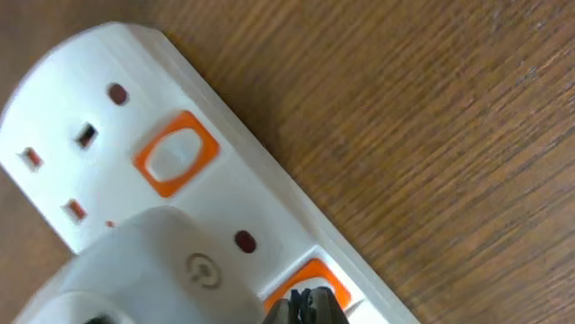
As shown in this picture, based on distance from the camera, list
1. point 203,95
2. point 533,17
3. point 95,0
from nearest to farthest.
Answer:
point 533,17 → point 203,95 → point 95,0

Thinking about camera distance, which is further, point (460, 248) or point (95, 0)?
point (95, 0)

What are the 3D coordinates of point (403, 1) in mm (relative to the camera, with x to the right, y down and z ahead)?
(32, -44, 113)

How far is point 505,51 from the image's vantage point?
0.106m

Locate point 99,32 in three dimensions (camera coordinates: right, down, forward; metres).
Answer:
(-0.053, -0.037, 0.118)

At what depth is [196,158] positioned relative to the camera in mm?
114

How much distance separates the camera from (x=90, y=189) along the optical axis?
12.5 centimetres

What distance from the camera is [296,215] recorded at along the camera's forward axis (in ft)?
0.368

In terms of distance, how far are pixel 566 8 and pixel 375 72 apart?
0.049 m

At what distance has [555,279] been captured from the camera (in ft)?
0.363

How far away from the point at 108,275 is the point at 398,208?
8.0 centimetres

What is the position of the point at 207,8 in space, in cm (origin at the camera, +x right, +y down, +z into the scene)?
(-2.5, -4.9, 13.2)

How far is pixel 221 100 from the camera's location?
0.131 metres

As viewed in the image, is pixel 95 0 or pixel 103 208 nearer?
pixel 103 208

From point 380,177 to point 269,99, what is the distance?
0.042 meters

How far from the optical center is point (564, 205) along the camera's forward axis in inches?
4.22

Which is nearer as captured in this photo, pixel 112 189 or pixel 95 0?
pixel 112 189

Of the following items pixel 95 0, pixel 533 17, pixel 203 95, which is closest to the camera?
pixel 533 17

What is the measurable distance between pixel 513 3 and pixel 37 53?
163 millimetres

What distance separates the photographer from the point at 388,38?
11.6 cm

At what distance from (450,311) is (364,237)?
0.112 ft

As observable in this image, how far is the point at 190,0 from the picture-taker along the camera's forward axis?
0.439 ft

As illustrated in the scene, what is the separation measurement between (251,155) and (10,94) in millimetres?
116
